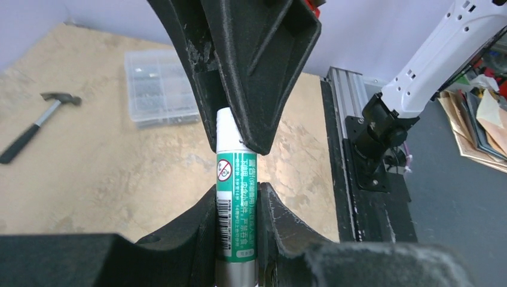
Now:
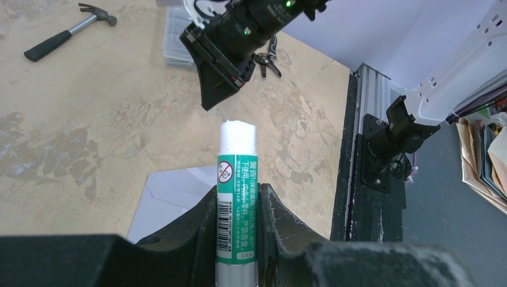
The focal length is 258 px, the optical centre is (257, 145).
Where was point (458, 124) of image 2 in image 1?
[440, 99]
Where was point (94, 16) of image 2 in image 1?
[58, 102]
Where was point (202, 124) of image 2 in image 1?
[185, 176]
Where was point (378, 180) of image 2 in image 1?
[374, 181]
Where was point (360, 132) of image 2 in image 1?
[345, 136]
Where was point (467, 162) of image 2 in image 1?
[460, 135]
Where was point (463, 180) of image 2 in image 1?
[462, 154]
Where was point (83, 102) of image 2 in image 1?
[63, 190]
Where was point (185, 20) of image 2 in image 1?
[147, 78]
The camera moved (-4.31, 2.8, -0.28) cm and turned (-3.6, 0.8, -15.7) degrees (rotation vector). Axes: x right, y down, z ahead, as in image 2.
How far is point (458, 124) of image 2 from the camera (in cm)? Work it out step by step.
In image 1: (440, 99)
Lens distortion: small
With the camera's turn undone = (440, 99) rotated by (3.6, -0.8, 15.7) degrees = (444, 134)
Disparity in x = 444 - 458 = -14 px
Pixels from centre = 444 - 257 = 187 px
Depth = (focal length × move right - pixels from centre × move ahead) / disparity = (258 × (-4.31) - 187 × (-0.28)) / (-14) = (-1111.98 - (-52.36)) / (-14) = -1059.62 / (-14) = 75.7 cm
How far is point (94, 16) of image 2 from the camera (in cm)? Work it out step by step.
In image 1: (58, 102)
Lens distortion: small
With the camera's turn undone = (58, 102) rotated by (3.6, -0.8, 15.7) degrees = (70, 30)
Disparity in x = 70 - 94 = -24 px
Pixels from centre = 70 - 257 = -187 px
Depth = (focal length × move right - pixels from centre × move ahead) / disparity = (258 × (-4.31) - (-187) × (-0.28)) / (-24) = (-1111.98 - 52.36) / (-24) = -1164.34 / (-24) = 48.5 cm
